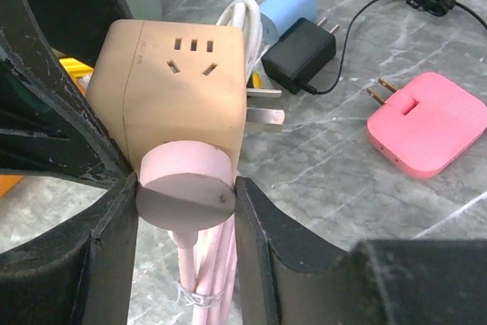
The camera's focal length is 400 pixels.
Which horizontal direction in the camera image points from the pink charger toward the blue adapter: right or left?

Left

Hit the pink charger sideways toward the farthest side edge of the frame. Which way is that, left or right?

Left

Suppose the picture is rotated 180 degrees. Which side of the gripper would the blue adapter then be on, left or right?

Left

